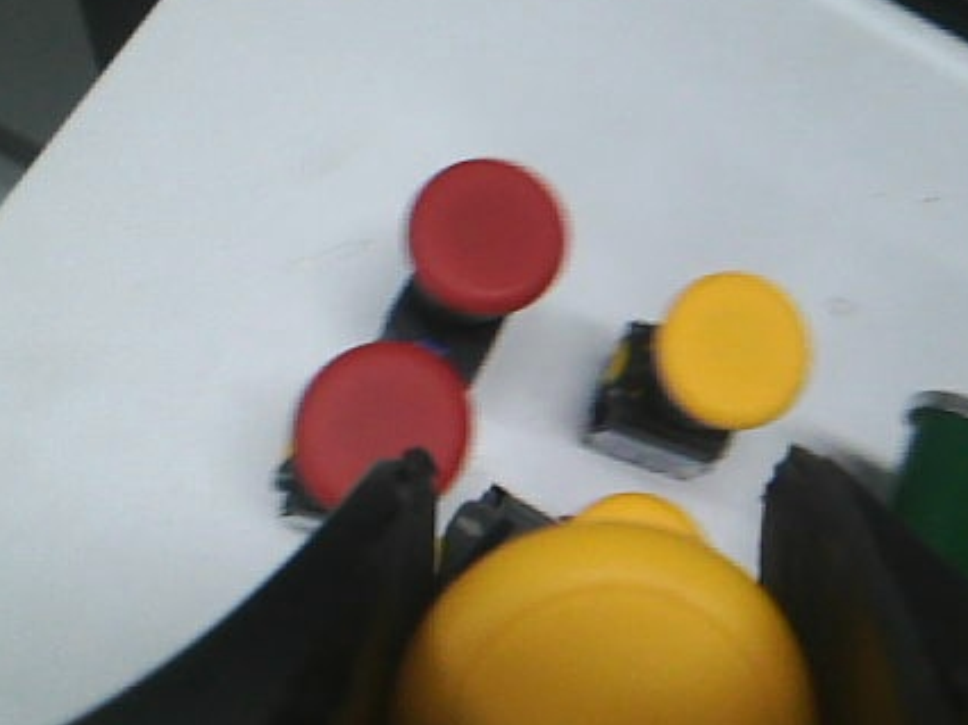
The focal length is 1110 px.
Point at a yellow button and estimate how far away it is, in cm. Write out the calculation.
Pixel: (735, 353)
Edges: (655, 351), (810, 351)
Size in pixels = 810 - 655 = 155 px
Actual size: about 3.7 cm
Distance from the camera = focal length * actual size / size in pixels = 1110 * 3.7 / 155 = 26.5 cm
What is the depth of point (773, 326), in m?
0.263
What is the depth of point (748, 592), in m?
0.105
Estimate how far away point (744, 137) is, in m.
0.366
